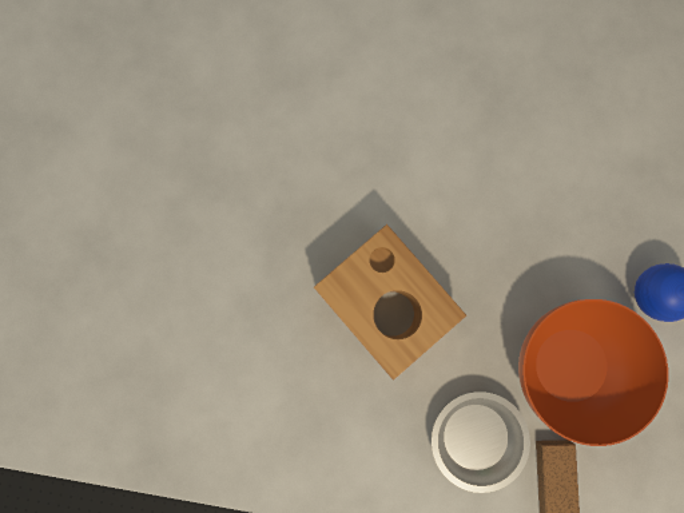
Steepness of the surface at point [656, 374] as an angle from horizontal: 82 degrees
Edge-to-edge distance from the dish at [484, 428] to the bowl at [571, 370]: 0.011 meters
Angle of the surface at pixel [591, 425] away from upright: 32 degrees
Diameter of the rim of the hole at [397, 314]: 0.031 meters
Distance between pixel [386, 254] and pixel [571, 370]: 0.154 meters
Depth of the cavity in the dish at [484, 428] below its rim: 0.014 meters
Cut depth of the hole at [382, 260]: 0.012 meters
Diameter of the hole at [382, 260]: 0.017 meters
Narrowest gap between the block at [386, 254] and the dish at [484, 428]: 0.040 meters
